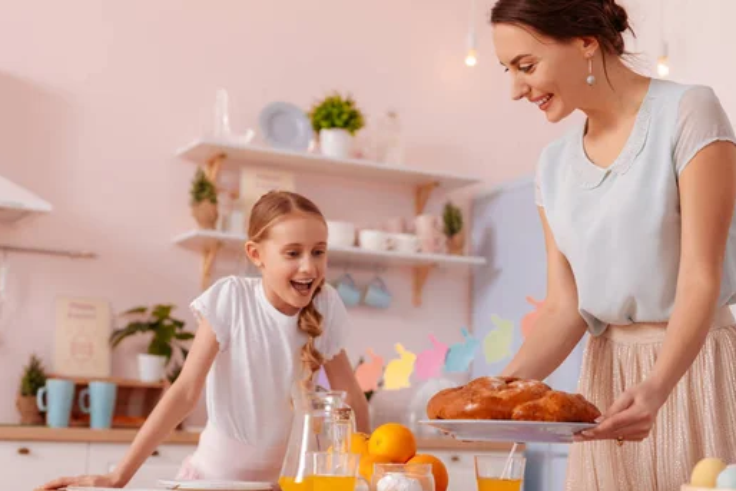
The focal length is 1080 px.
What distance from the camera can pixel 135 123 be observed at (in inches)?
145

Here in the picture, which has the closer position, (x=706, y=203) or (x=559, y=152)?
(x=706, y=203)

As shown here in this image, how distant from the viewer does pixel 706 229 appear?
1434 millimetres

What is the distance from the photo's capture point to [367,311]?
156 inches

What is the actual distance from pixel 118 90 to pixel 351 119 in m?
0.80

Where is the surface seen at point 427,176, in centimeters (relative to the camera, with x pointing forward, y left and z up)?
(395, -22, 25)

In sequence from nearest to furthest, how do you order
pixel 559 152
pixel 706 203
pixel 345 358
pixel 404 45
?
pixel 706 203 → pixel 559 152 → pixel 345 358 → pixel 404 45

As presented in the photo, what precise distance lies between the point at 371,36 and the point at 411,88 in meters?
0.25

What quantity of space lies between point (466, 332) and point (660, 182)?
256cm

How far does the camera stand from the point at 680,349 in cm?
137

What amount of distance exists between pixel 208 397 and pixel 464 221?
2258mm

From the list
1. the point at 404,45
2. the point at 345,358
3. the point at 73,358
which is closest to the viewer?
the point at 345,358

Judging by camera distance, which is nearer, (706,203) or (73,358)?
(706,203)

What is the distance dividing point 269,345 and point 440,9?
2.48 meters

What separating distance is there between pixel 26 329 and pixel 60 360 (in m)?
0.15

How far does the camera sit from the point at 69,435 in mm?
2967

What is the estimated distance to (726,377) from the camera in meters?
1.49

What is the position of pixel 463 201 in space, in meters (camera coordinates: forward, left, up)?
(4.20, -0.37, 0.17)

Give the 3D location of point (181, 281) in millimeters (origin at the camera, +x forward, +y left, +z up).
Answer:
(3685, 635, -122)

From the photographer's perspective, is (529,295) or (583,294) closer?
(583,294)

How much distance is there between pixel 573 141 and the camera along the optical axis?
5.55 feet

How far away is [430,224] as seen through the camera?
3892mm

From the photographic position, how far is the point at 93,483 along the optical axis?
157 cm
